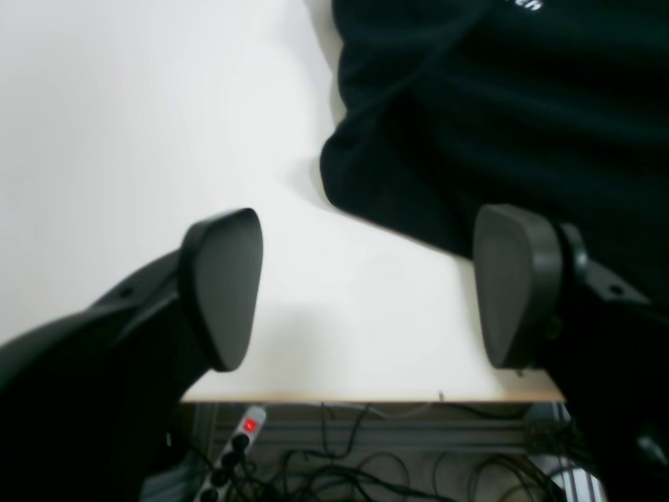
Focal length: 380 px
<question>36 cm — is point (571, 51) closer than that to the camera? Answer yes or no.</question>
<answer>yes</answer>
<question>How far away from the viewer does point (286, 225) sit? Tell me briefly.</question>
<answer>22.7 cm, roughly.</answer>
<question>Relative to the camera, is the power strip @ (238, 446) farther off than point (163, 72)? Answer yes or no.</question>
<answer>yes</answer>
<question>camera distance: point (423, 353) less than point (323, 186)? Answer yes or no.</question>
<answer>yes</answer>
